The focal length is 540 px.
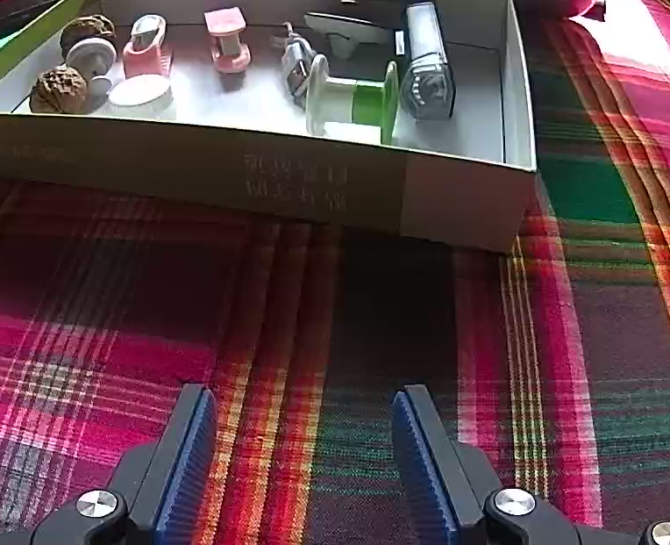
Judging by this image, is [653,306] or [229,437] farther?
[653,306]

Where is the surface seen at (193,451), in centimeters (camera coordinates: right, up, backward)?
(-2.6, -3.4, -9.5)

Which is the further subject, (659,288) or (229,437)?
(659,288)

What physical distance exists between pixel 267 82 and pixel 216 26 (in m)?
0.037

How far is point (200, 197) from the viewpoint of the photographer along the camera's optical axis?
18.3 cm

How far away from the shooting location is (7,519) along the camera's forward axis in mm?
114

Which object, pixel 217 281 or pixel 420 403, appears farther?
pixel 217 281

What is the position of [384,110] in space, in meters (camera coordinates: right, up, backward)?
(0.019, 0.059, -0.191)

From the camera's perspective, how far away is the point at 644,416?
0.134 m

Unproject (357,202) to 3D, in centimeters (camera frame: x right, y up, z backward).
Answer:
(0.7, 2.2, -16.9)

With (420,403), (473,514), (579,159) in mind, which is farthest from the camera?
(579,159)

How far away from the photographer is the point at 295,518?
120mm

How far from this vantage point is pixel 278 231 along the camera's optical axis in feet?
0.588

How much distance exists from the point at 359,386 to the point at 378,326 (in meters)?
0.021

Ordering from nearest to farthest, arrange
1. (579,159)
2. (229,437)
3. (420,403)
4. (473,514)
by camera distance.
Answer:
(473,514) → (420,403) → (229,437) → (579,159)

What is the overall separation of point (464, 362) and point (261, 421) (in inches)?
2.29

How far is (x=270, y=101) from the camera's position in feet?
0.748

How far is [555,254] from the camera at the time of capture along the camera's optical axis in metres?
0.172

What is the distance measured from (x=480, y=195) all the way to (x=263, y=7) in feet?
0.605

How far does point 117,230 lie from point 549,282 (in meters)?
0.149

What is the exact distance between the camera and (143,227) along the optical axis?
0.181 m

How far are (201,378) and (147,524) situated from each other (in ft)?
0.242

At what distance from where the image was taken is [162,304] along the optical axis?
161 mm
